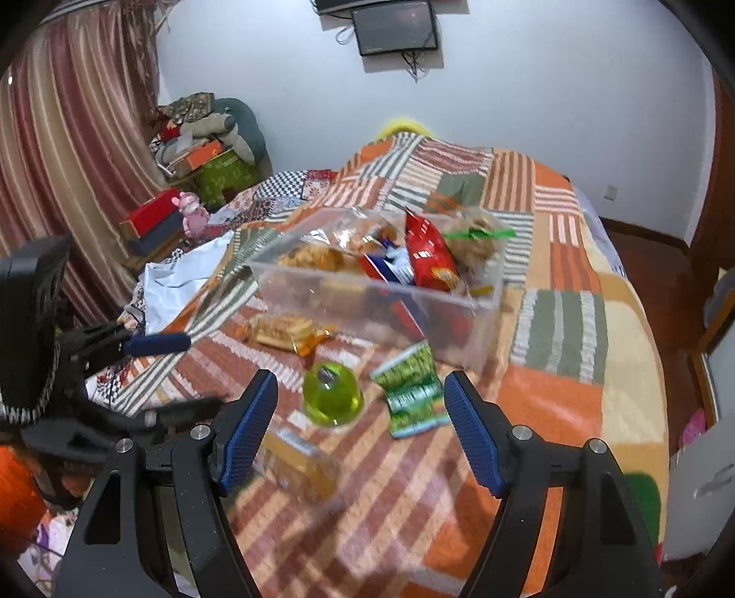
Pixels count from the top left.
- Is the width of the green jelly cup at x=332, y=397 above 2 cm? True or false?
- True
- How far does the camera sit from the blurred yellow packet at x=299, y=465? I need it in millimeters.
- 141 mm
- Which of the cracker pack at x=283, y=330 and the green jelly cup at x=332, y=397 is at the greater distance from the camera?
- The cracker pack
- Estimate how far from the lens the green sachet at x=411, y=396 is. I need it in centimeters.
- 19.7 cm
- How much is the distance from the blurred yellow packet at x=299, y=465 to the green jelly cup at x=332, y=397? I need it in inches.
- 2.6 in
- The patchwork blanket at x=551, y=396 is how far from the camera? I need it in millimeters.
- 185 mm
